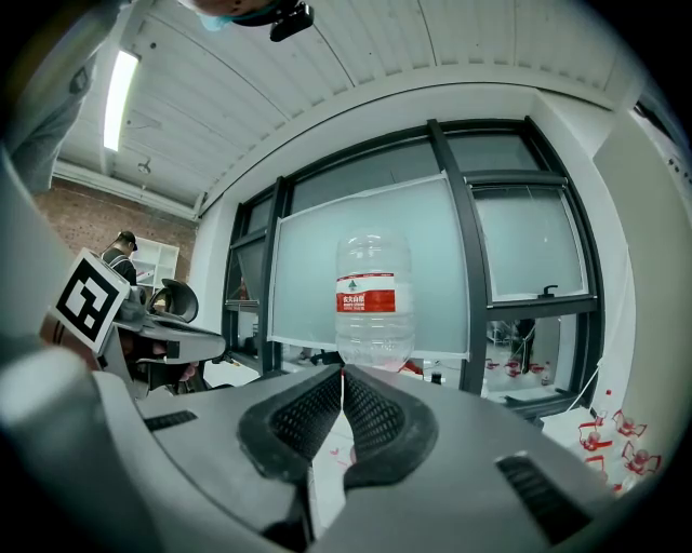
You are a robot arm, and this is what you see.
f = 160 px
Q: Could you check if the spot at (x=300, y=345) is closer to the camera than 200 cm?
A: yes
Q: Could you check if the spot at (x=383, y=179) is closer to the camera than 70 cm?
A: no
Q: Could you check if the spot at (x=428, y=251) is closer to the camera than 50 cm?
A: no
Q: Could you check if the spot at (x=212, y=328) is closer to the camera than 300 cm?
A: yes
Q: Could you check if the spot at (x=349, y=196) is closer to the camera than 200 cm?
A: yes
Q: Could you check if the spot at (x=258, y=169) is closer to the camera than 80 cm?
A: no
